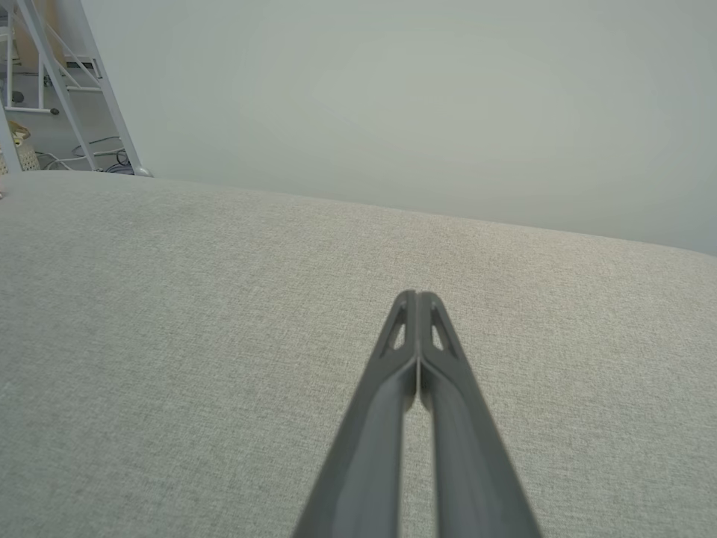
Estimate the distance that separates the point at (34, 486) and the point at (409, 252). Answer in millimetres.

roughly 306 mm

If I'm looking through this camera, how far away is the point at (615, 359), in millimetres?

roughly 254 mm

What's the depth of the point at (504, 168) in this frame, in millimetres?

roughly 582 mm

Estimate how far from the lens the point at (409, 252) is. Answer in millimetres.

roughly 364 mm

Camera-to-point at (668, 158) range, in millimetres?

roughly 490 mm

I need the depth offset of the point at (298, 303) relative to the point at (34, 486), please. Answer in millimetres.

roughly 93 mm

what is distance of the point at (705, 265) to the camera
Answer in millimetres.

roughly 363 mm

